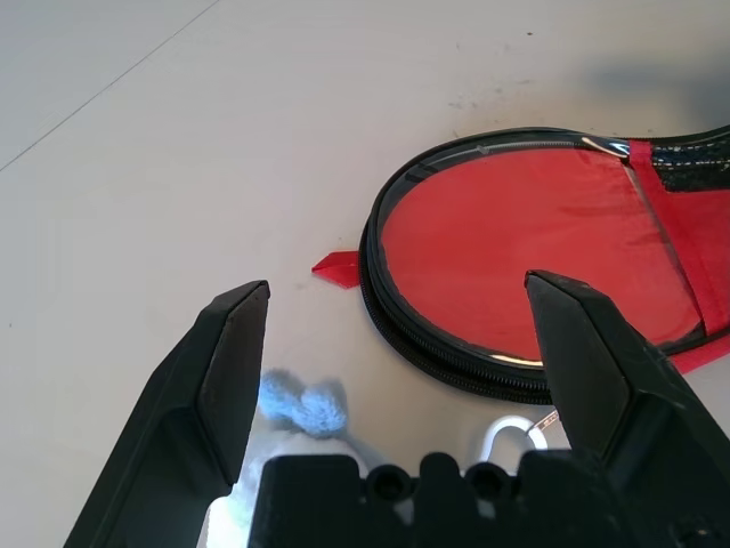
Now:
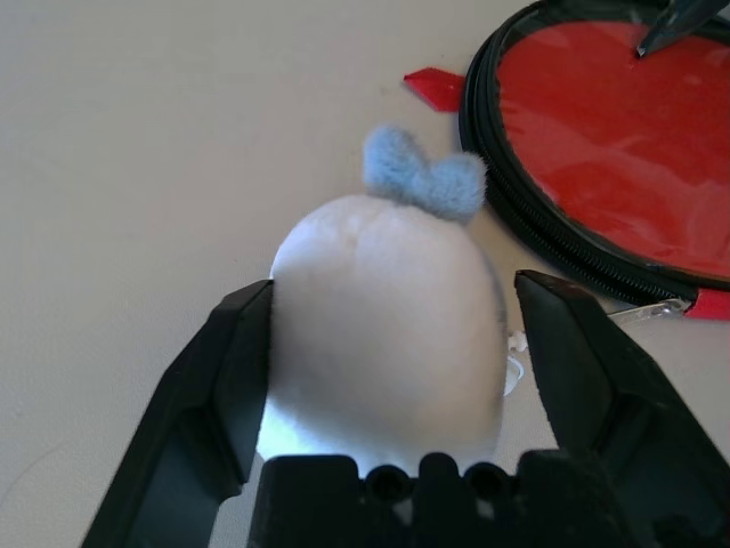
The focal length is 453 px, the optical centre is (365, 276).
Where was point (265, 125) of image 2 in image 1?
hidden
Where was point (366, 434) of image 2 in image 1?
out of view
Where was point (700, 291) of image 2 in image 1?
hidden
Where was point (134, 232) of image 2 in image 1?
hidden
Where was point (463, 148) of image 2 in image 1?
[370, 315]
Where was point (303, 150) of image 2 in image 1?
hidden
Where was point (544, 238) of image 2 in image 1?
[453, 371]
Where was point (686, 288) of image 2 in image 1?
hidden
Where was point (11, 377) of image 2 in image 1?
out of view
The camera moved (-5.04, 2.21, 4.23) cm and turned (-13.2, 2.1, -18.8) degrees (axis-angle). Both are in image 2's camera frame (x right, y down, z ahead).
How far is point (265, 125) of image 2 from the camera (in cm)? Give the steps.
Match in image 1: hidden, so can't triangulate
Estimated depth ≈ 21.1 cm
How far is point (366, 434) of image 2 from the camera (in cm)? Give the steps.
Match in image 1: out of view, so can't triangulate
Estimated depth ≈ 10.8 cm
